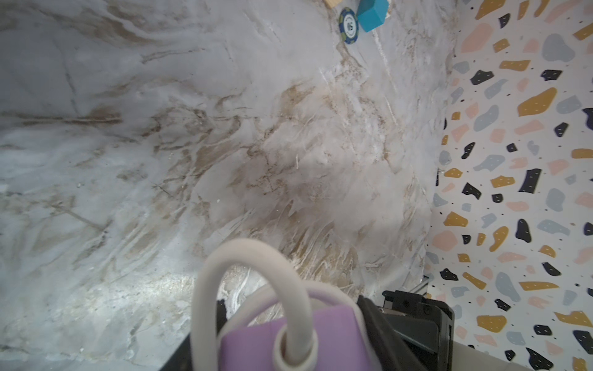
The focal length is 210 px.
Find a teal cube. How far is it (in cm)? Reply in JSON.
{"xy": [371, 13], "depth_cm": 28.8}
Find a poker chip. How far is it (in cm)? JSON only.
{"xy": [349, 22], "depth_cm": 29.0}
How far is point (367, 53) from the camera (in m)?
0.327
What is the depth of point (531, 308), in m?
0.483
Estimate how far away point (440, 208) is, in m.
0.614
